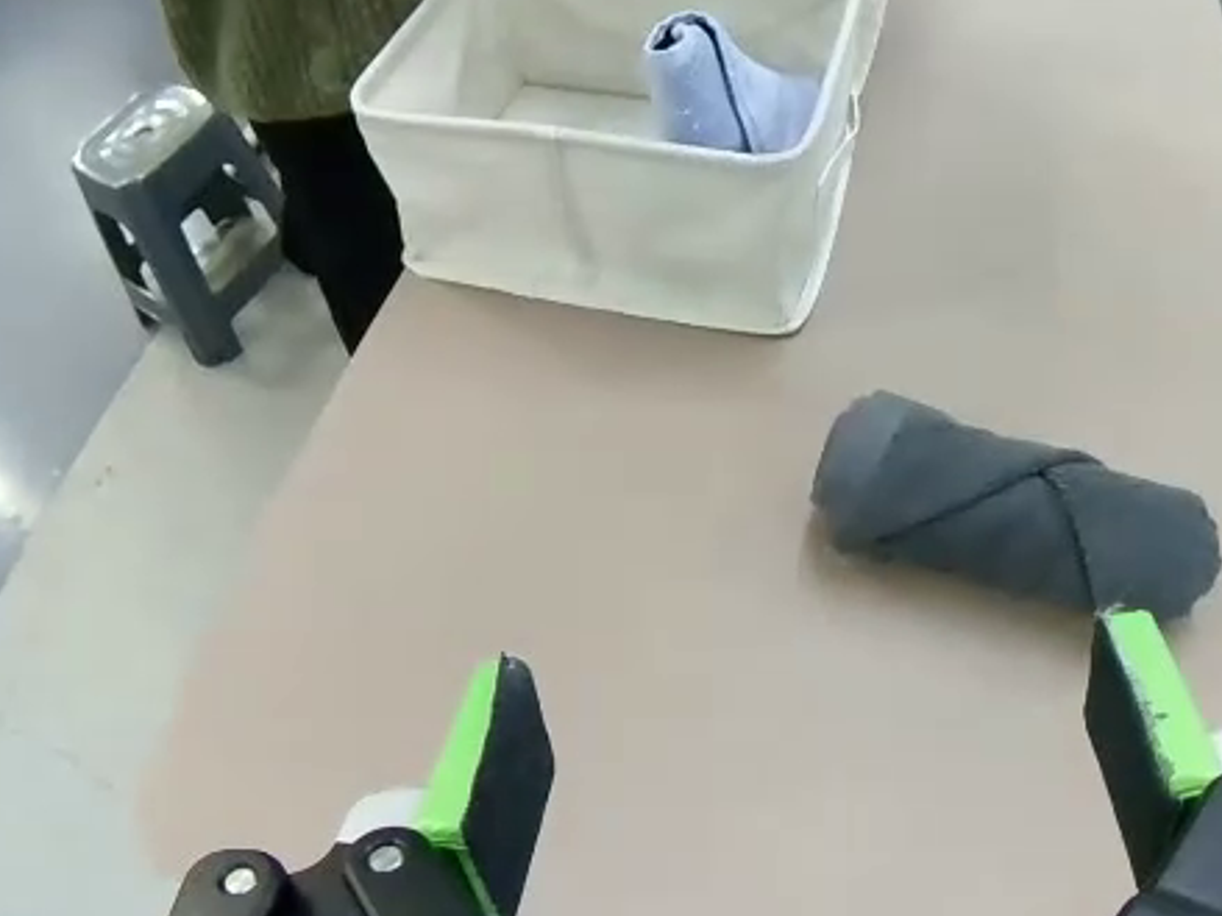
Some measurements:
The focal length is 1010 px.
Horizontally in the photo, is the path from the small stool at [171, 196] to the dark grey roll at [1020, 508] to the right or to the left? Right.
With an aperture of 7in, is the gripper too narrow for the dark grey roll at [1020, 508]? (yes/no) No.
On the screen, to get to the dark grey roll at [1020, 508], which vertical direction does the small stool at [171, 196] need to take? Down.
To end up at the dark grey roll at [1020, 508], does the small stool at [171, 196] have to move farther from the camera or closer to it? Closer.
